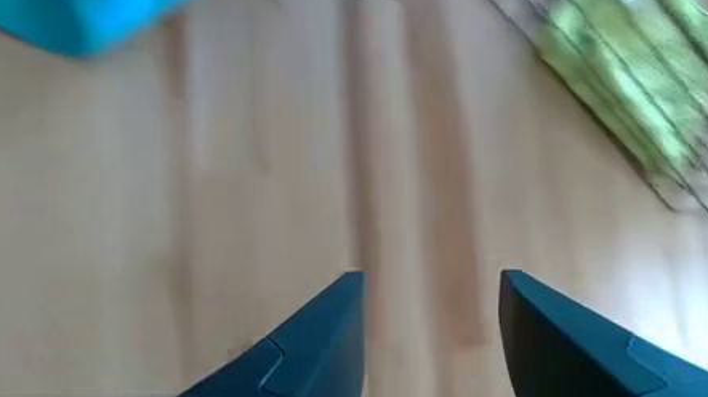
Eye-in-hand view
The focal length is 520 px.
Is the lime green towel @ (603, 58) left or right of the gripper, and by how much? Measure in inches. 5.7 right
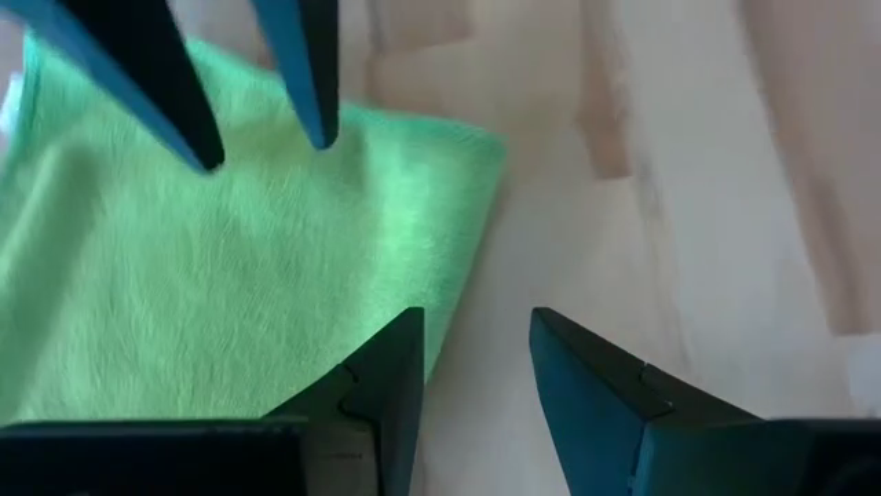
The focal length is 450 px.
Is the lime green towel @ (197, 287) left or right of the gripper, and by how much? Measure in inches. 4.0 left
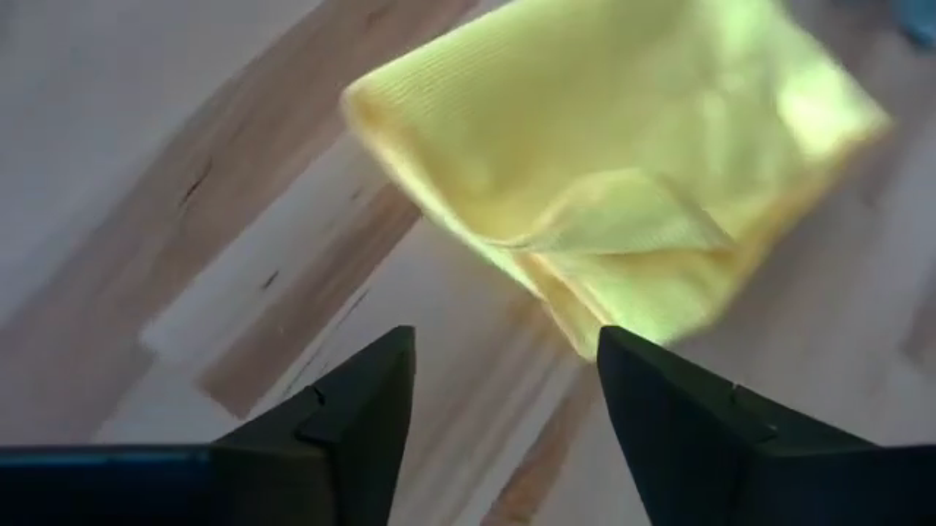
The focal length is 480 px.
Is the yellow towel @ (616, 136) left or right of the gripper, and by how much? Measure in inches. 2.0 right
